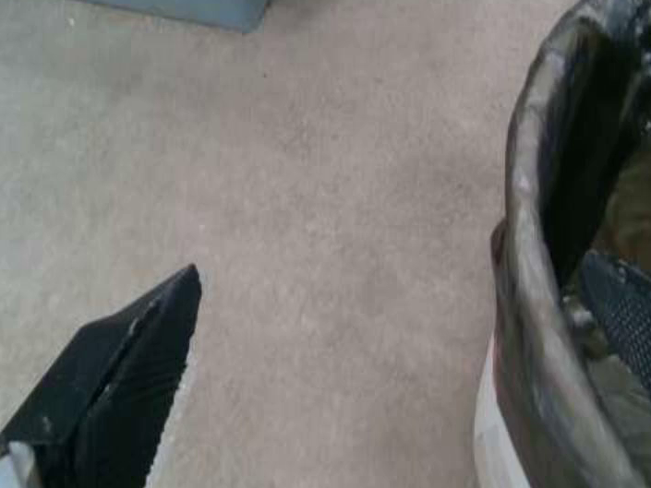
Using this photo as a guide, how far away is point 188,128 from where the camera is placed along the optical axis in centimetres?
56.2

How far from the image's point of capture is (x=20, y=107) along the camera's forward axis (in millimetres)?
588

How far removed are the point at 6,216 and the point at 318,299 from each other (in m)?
0.365

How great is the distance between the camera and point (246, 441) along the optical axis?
0.406 m

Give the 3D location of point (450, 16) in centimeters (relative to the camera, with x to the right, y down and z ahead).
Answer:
(16.9, -23.0, 59.7)

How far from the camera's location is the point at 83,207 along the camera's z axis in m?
0.525

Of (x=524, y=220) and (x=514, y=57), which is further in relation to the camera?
(x=514, y=57)

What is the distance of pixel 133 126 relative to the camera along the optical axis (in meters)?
0.568

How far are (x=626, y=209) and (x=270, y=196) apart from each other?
1.128 feet

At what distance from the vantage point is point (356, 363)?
16.74 inches

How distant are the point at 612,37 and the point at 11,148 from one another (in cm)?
62.6

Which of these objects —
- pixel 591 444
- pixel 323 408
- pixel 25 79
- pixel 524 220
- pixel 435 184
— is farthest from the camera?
pixel 25 79

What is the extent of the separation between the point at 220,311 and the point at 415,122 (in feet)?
0.907

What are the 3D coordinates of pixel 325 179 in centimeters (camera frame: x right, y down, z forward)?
(0.2, -5.5, 51.4)

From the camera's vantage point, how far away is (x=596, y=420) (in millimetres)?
126

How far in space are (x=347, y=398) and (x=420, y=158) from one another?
22.5 centimetres

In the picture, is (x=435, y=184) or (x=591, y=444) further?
(x=435, y=184)

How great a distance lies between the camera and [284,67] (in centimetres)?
59.1

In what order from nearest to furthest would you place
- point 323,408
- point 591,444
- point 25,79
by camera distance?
point 591,444
point 323,408
point 25,79

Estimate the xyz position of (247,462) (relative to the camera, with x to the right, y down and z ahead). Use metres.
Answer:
(-0.068, 0.144, 0.398)

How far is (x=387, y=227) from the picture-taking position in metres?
0.481

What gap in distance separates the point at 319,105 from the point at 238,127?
10.0cm

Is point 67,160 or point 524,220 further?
point 67,160
